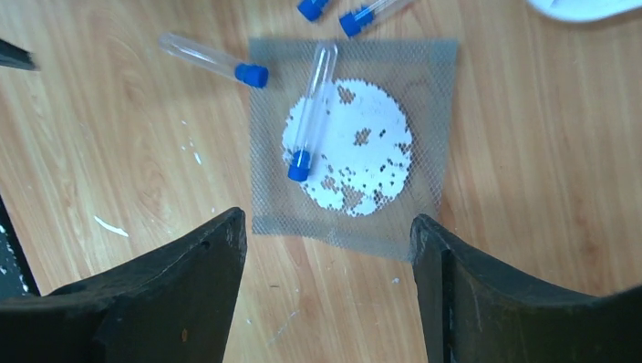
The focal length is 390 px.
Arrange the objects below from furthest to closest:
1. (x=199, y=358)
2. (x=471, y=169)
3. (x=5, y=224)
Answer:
(x=5, y=224), (x=471, y=169), (x=199, y=358)

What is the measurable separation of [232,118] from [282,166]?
47mm

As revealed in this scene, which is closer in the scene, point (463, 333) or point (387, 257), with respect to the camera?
point (463, 333)

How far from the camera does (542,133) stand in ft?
0.662

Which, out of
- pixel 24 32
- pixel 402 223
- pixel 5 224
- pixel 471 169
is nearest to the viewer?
pixel 471 169

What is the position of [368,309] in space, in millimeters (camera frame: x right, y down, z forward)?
(32, 86, 263)

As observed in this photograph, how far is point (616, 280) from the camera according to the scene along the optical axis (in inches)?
8.12

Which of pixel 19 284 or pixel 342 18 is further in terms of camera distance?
pixel 19 284

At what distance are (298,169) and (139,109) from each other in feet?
0.435

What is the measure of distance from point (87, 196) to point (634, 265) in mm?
379

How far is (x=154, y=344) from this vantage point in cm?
8.1

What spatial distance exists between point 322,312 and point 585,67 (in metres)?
0.218

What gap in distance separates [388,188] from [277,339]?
0.149m

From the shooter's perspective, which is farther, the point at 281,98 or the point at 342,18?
the point at 281,98

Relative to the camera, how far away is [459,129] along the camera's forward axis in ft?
0.707

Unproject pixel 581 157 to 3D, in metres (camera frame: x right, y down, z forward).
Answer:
(0.138, -0.013, 0.198)

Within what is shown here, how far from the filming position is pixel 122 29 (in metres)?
0.274

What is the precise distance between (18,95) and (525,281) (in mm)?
384

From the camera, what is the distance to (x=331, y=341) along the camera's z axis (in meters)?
0.279

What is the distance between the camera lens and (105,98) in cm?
29.4

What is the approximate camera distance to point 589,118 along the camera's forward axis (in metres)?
0.192

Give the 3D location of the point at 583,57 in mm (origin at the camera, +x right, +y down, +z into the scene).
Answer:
(132, -62, 187)

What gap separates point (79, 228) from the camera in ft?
1.099
